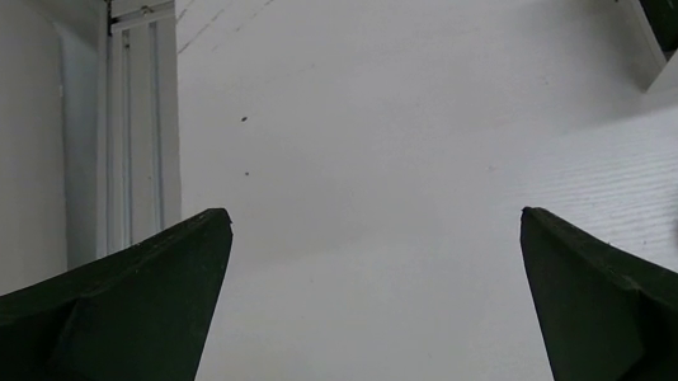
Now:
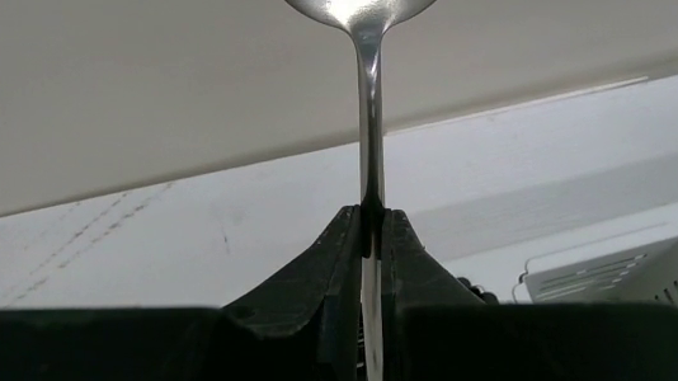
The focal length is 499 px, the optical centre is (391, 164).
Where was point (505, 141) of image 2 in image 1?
out of view
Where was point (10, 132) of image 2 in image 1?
out of view
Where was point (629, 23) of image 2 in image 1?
out of view
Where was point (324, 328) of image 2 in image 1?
on the gripper
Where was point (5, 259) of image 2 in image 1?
out of view
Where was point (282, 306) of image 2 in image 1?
on the gripper
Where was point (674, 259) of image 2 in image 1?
out of view
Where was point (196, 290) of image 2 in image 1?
out of view
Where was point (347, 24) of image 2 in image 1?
out of view
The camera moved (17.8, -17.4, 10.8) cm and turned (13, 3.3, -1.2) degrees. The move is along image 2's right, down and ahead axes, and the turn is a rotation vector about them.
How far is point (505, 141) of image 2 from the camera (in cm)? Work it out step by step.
Same point in image 1: out of view, so can't triangulate
Estimated depth: about 39.2 cm
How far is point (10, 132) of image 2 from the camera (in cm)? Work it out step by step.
Same point in image 1: out of view, so can't triangulate
Estimated depth: about 32.9 cm
